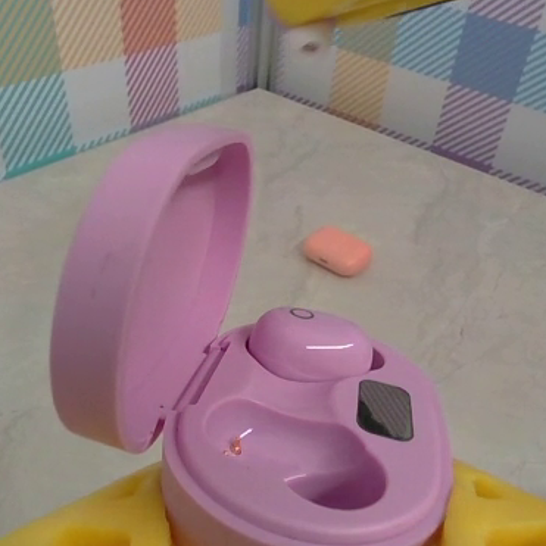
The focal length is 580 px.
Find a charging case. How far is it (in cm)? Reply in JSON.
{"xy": [349, 486], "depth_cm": 7.4}
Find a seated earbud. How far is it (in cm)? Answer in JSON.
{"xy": [303, 346], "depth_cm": 9.1}
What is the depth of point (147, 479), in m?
0.08
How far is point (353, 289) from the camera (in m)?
0.51
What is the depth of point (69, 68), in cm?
63.0
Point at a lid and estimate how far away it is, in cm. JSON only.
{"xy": [150, 324], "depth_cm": 8.3}
